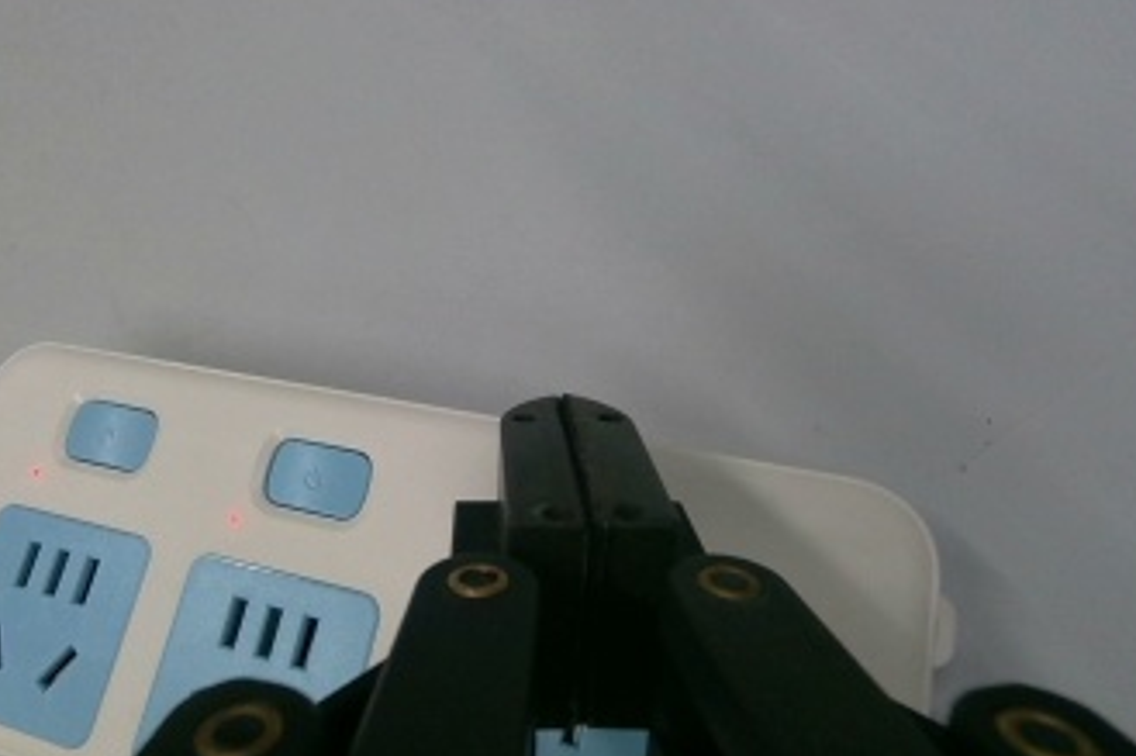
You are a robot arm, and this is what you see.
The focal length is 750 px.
is the button at x=319, y=481 thinner than 3 centimeters across
Reply YES or NO. YES
For this image, determine the depth of the socket at x=39, y=630. Give it in centimetres. approx. 12.5 centimeters
